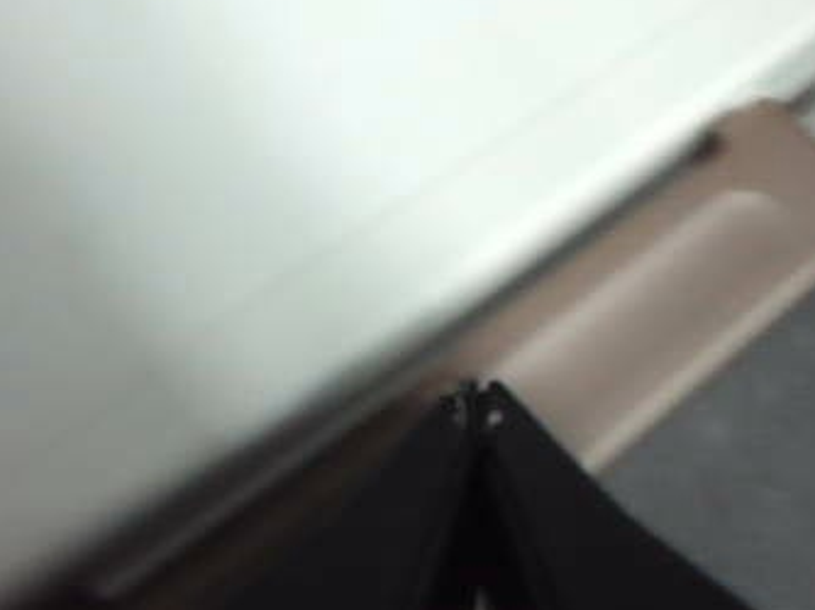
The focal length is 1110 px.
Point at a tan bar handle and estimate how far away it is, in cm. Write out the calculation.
Location: (703, 254)
Opposite edges: (609, 228), (724, 364)
Apparent size = √((724 - 609)² + (364 - 228)²) = 178 px
Physical size ≈ 2.5 cm
Depth = focal length × physical size / apparent size = 1110 × 2.5 / 178 = 15.6 cm
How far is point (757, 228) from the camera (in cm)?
16.3
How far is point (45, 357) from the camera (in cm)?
12.7
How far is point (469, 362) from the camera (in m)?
0.145
